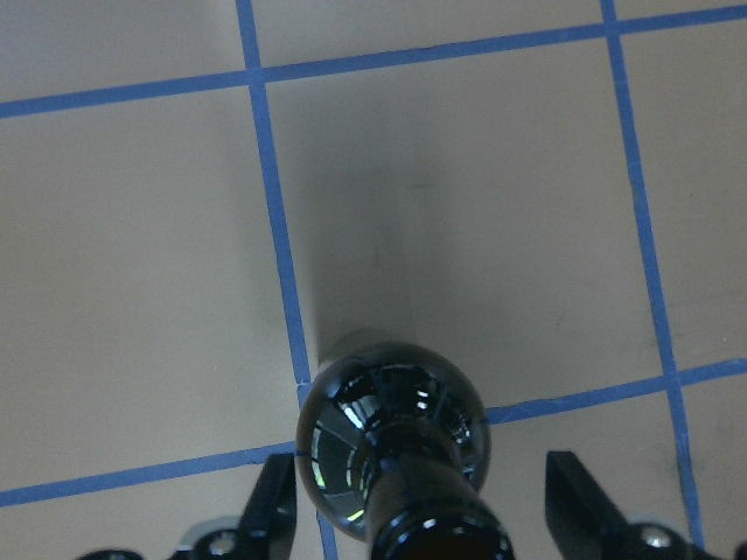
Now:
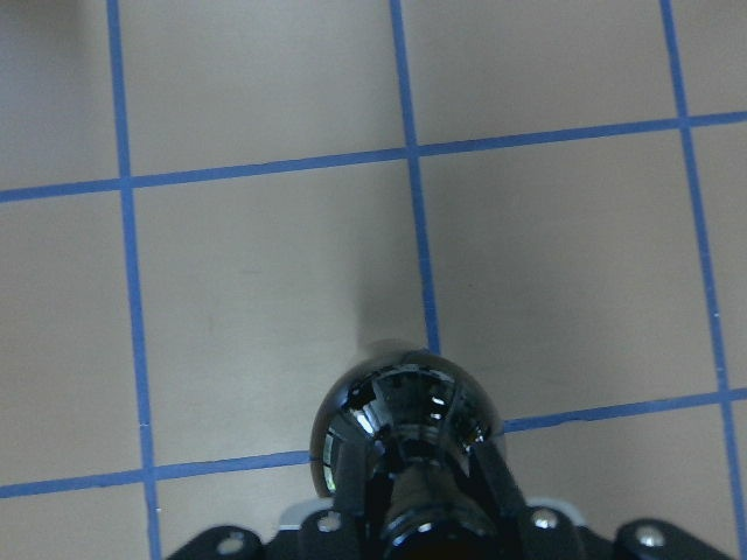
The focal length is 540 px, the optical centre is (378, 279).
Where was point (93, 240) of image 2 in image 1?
[220, 152]
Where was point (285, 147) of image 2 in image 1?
[455, 25]
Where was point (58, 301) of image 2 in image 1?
[180, 233]
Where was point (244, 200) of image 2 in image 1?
[408, 94]
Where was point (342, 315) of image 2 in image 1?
[538, 237]
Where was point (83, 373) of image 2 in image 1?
[219, 325]
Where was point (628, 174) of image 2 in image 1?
out of view
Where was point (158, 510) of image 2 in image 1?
hidden
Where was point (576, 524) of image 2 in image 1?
on the gripper
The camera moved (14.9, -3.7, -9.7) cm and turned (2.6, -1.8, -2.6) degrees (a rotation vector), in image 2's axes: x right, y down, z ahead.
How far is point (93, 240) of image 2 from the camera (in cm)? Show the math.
Match in image 1: (220, 152)
Lens distortion: small
Without the rotation = (220, 152) rotated by (-2.6, 1.8, 2.6) degrees = (245, 172)
Disparity in x = 245 - 93 = 152 px
Pixels from centre = 245 - 378 = -133 px
Depth = (focal length * move right - pixels from centre * move ahead) / disparity = (540 * 14.9 - (-133) * (-9.7)) / 152 = (8046 - 1290.1) / 152 = 6755.9 / 152 = 44.4 cm
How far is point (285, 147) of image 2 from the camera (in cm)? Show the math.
Match in image 1: (455, 25)
Lens distortion: small
Without the rotation = (455, 25) rotated by (-2.6, 1.8, 2.6) degrees = (481, 57)
Disparity in x = 481 - 285 = 196 px
Pixels from centre = 481 - 378 = 103 px
Depth = (focal length * move right - pixels from centre * move ahead) / disparity = (540 * 14.9 - 103 * (-9.7)) / 196 = (8046 - (-999.1)) / 196 = 9045.1 / 196 = 46.1 cm
